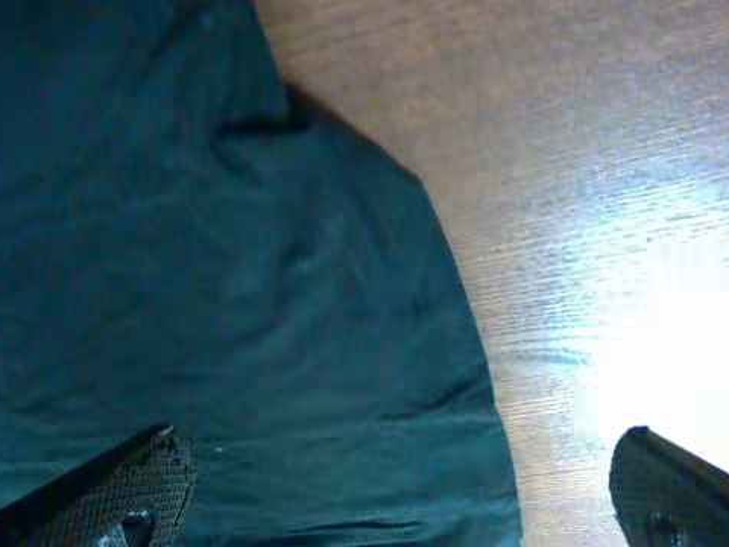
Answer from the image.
Quick sanity check: the surface at x=404, y=128 more than 44 cm out from the camera? True or false? False
Quick sanity check: the surface at x=126, y=309 more than 40 cm out from the camera? True or false? False
Quick sanity check: the surface at x=476, y=236 more than 48 cm out from the camera? True or false? False
Quick sanity check: the surface at x=482, y=69 more than 30 cm out from the camera? True or false? False
Quick sanity check: the surface at x=230, y=389 more than 40 cm out from the camera? True or false? False
Quick sanity check: the surface at x=261, y=471 more than 60 cm out from the camera? True or false? False
Compute the depth of the surface at x=29, y=266 in camera coordinates. Use cm. Digits only. 26.0
